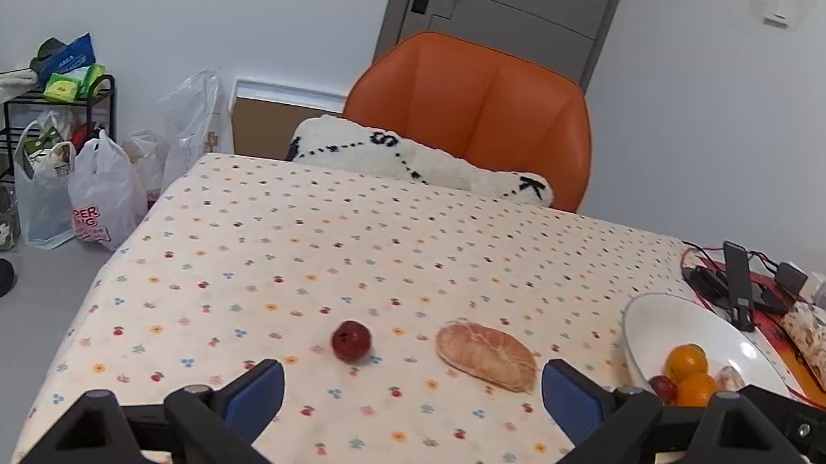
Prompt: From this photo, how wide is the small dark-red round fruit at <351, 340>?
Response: 26 millimeters.

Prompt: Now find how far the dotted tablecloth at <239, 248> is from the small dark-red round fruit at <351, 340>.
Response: 137 millimeters.

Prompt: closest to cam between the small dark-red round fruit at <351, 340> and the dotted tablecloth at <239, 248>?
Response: The small dark-red round fruit.

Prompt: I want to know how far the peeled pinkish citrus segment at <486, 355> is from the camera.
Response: 293 millimeters.

